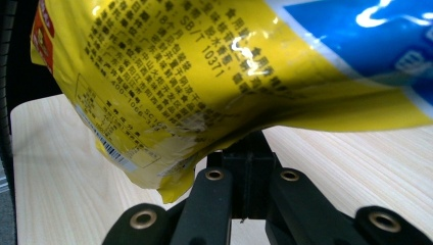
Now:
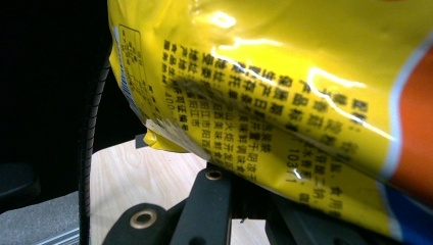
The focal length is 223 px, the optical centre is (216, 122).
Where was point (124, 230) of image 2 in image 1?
on the gripper
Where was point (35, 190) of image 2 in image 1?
out of view
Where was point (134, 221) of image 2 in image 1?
on the gripper
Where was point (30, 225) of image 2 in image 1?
out of view
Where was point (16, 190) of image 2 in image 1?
out of view
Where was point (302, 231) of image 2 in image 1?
on the gripper
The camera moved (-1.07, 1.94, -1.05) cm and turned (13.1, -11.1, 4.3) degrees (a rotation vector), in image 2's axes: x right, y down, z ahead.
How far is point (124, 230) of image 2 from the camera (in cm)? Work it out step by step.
In image 1: it moves with the camera, so can't triangulate
Depth by eye ≈ 5.5 cm
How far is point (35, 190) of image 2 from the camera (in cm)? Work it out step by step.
In image 1: out of view, so can't triangulate
Depth by eye ≈ 25.9 cm
